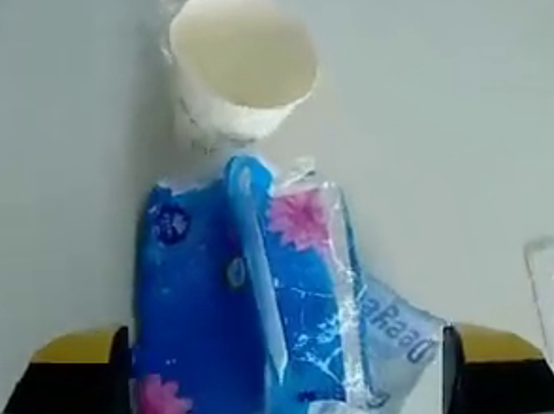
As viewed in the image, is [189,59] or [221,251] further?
[221,251]

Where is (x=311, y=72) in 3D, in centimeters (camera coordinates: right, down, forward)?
(1.5, -5.9, 16.8)

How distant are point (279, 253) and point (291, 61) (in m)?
0.088

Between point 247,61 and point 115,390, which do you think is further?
point 247,61

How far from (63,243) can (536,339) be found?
32.4 centimetres

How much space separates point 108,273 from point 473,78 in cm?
34.9

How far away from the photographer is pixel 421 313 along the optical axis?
0.199 m

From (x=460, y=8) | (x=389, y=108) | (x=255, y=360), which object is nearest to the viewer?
(x=255, y=360)

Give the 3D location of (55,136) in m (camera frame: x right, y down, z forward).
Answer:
(-0.131, -0.038, 0.208)

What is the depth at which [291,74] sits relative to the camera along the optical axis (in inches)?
6.55

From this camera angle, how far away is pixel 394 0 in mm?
349

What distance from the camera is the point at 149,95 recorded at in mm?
235

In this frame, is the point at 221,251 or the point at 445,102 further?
the point at 445,102

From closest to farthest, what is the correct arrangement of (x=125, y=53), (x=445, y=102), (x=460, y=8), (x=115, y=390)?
(x=115, y=390) → (x=125, y=53) → (x=445, y=102) → (x=460, y=8)

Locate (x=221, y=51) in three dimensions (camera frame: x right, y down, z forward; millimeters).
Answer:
(-24, -66, 161)

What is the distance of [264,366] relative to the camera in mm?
148

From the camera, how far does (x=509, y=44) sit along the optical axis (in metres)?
0.389

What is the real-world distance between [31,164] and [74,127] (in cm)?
3.5

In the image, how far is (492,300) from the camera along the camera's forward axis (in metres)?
0.249

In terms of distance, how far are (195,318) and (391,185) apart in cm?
15.8

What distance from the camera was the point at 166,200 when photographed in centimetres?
18.8

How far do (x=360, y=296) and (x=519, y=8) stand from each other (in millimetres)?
512

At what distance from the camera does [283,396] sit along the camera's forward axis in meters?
0.141
